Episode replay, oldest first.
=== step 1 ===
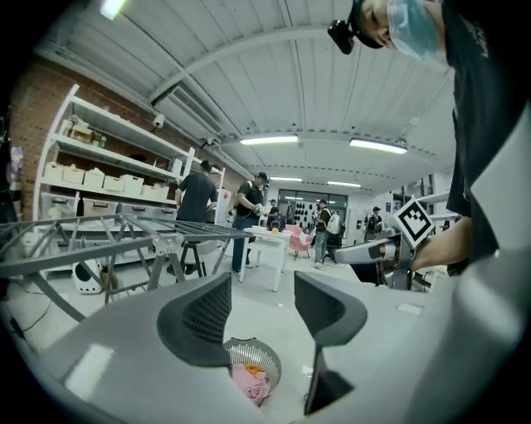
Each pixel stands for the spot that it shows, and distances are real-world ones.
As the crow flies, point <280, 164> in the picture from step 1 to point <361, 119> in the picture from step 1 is 2.90 meters.
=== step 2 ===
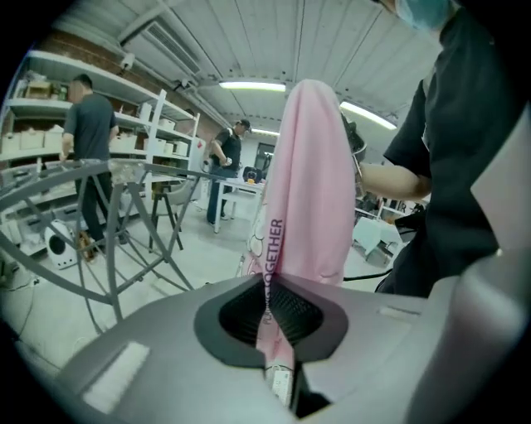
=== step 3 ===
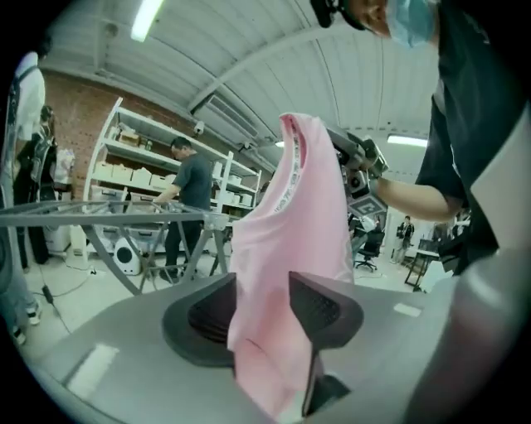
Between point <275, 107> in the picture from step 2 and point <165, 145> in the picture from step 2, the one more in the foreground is point <165, 145> in the picture from step 2.
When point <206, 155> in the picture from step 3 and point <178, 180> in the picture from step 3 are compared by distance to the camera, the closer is point <178, 180> in the picture from step 3.
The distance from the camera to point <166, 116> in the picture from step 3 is 1.58 meters.
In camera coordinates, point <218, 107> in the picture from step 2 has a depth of 3.19 meters.
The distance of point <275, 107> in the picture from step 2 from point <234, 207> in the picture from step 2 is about 2.91 meters.
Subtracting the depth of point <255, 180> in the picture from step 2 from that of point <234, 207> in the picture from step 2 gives 0.62 meters.
